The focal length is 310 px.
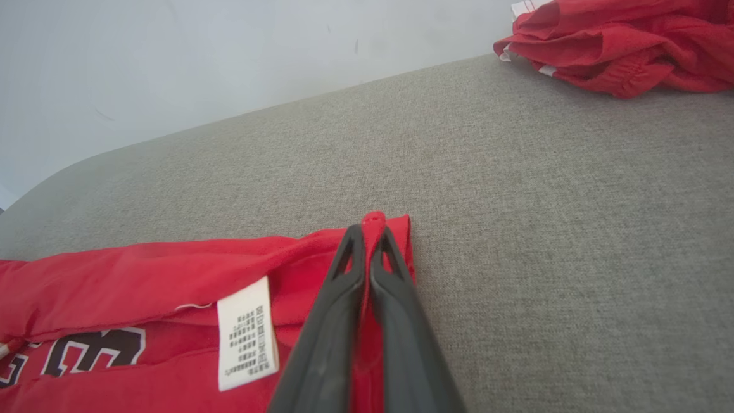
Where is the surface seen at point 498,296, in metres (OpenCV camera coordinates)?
(0.054, 0.037, 0.127)

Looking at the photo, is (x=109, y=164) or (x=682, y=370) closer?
(x=682, y=370)

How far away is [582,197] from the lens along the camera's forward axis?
144 mm

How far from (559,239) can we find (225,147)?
283 millimetres

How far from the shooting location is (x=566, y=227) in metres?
0.137

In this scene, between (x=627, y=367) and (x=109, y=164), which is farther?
(x=109, y=164)

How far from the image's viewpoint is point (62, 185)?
369 millimetres

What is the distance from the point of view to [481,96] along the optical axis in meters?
0.230

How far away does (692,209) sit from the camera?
12.5cm

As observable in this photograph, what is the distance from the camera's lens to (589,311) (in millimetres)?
113

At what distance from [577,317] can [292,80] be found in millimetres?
516

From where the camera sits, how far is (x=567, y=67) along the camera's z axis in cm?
18.7

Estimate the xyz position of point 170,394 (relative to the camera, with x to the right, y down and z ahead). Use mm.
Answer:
(-82, 79, 131)

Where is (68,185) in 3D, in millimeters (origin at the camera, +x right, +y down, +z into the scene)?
(-348, -25, 361)

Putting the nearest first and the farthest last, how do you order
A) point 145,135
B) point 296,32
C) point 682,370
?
point 682,370
point 296,32
point 145,135

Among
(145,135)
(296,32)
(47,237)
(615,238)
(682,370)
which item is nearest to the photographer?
(682,370)

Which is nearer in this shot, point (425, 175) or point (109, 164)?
point (425, 175)

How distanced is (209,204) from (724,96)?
33.7cm

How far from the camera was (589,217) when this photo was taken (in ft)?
0.448

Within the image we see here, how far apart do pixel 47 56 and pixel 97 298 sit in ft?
2.130

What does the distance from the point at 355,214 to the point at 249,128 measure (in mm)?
194

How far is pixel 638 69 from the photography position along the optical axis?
0.159 metres

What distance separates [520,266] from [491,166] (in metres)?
0.065
